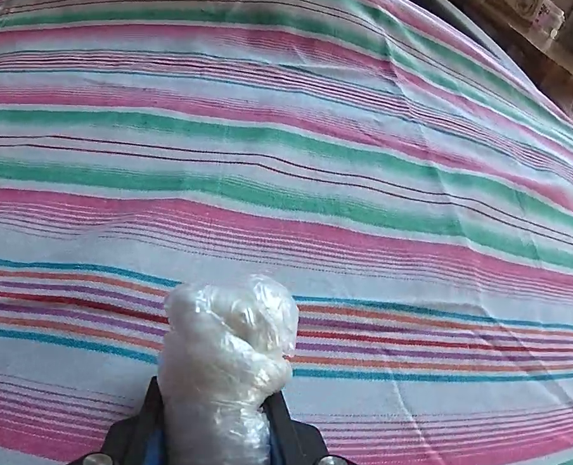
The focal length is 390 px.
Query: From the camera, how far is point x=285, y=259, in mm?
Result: 154
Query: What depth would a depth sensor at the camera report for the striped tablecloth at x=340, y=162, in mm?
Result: 200
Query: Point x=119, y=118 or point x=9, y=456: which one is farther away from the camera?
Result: point x=119, y=118
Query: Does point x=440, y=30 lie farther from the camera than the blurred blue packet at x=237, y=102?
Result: No blurred blue packet in view.
